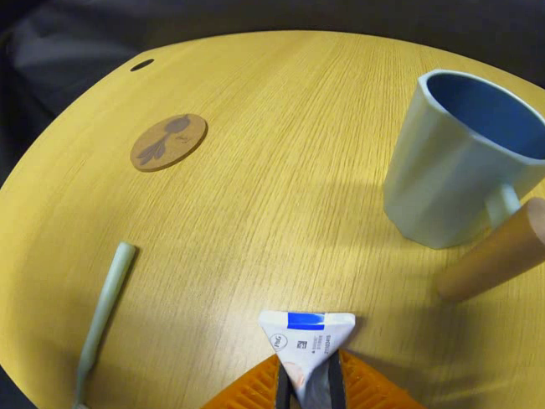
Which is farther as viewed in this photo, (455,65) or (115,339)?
(455,65)

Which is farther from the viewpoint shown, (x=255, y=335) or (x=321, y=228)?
(x=321, y=228)

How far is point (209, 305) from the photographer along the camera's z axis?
160mm

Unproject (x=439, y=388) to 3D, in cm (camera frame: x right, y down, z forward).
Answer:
(10.0, 12.4, 10.1)

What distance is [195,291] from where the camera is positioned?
16.7 centimetres

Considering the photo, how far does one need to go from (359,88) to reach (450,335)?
289 millimetres

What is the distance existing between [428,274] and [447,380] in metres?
0.083

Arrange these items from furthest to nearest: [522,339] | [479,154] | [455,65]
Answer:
[455,65], [522,339], [479,154]

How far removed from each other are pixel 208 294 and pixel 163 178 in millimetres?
129

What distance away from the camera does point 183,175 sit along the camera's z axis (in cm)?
22.9

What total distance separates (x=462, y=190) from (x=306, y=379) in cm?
12.3

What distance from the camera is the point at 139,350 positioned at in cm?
14.7

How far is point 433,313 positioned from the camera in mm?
132

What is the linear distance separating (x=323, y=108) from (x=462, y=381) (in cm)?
29.0

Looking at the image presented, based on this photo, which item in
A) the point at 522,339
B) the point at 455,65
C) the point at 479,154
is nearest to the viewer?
the point at 479,154

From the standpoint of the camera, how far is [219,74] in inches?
13.23

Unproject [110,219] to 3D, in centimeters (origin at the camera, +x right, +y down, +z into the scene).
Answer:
(-15.2, 0.9, 21.8)

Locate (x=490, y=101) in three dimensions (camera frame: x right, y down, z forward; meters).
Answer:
(0.124, -0.079, 0.111)

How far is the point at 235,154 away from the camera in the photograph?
0.233 m

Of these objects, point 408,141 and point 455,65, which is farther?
point 455,65

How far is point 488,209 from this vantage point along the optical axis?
8.9cm

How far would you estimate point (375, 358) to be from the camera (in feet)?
0.405

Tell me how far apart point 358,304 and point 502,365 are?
0.403 feet
